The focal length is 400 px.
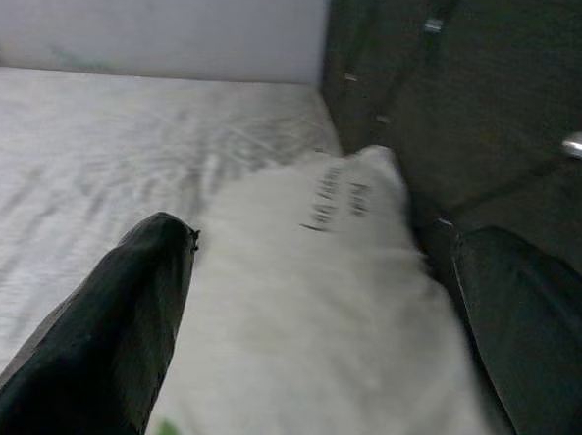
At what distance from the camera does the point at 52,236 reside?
67.4cm

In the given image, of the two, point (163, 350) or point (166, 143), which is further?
point (166, 143)

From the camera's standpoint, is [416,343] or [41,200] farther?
[41,200]

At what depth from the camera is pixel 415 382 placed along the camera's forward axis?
0.309 metres

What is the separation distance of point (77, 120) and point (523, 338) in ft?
3.768

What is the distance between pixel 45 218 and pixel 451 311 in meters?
0.678

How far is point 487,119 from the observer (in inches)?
15.50

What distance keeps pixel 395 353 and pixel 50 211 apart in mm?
669

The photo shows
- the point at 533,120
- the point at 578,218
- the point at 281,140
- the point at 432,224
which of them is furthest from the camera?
the point at 281,140

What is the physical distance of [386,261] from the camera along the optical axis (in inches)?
16.25

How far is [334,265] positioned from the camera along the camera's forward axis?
400mm

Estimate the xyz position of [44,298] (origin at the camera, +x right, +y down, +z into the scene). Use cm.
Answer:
(-35.1, 11.5, 56.9)

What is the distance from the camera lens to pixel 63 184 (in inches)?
31.41

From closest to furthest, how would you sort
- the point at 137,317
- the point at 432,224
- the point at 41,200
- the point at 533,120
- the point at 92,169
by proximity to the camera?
the point at 137,317 → the point at 533,120 → the point at 432,224 → the point at 41,200 → the point at 92,169

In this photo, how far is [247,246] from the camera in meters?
0.436

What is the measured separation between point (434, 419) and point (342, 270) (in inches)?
5.94

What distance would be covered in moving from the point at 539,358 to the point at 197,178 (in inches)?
32.53

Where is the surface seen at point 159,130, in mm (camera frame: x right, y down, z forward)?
(-334, -220, 1017)

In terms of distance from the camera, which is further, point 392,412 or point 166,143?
point 166,143

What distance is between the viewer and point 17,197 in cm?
75.4

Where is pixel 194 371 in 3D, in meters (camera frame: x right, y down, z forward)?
(-0.078, 0.125, 0.323)

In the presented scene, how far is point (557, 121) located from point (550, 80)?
3.5 cm

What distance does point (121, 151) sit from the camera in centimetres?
91.7
